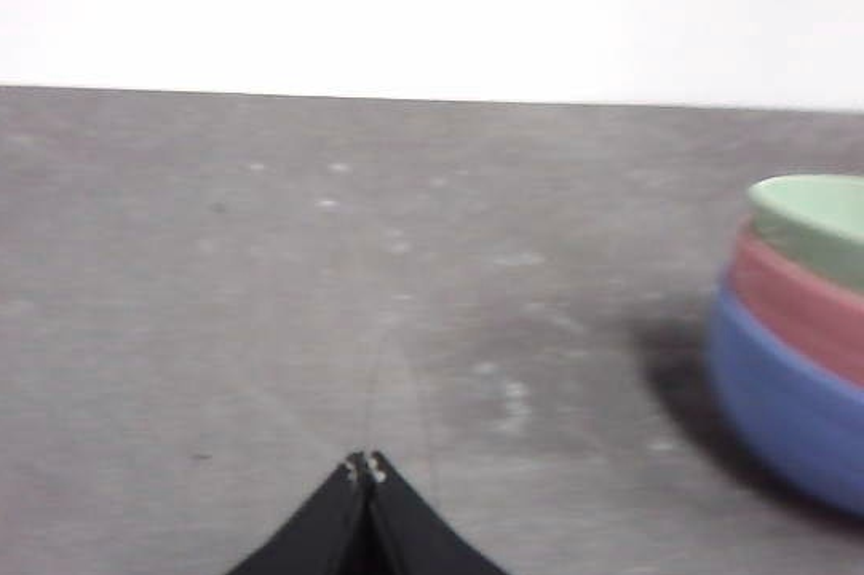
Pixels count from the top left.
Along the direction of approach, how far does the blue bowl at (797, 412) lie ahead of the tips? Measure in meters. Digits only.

0.134

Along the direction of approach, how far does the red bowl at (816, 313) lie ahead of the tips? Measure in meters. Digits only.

0.132

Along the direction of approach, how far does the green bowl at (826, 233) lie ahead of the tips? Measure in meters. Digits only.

0.137

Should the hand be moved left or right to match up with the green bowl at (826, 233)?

right

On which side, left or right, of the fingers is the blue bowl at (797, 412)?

right

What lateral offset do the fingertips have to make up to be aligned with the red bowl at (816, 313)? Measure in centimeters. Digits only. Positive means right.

+15.4

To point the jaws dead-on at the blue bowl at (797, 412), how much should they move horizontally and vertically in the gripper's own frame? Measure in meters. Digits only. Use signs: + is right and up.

+0.157, -0.051

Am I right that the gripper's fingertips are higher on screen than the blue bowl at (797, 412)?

no

